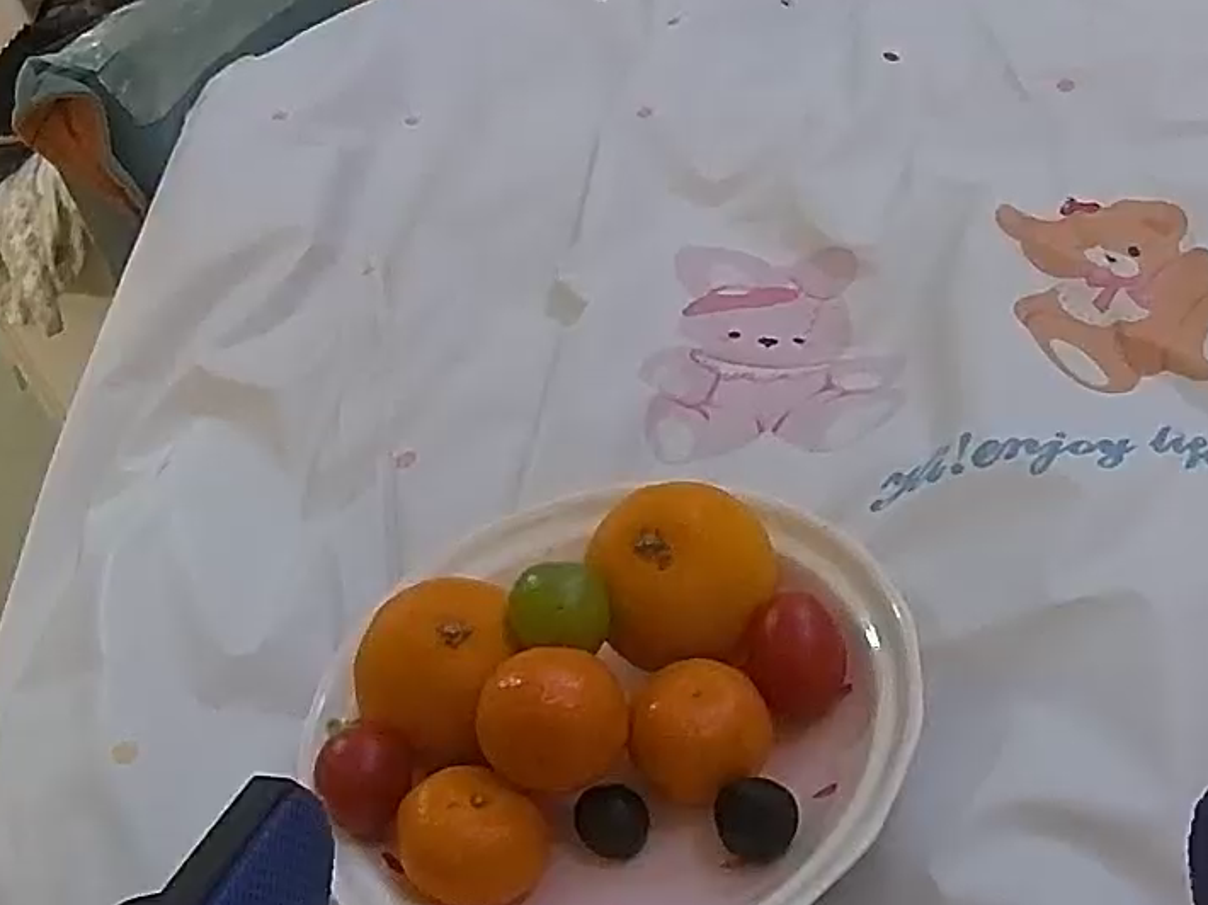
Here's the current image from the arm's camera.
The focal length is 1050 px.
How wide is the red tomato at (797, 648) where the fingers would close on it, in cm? I'd estimate 3 centimetres.
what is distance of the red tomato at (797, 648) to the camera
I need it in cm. 31 centimetres, roughly.
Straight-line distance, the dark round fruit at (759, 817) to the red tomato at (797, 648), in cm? roughly 5 centimetres
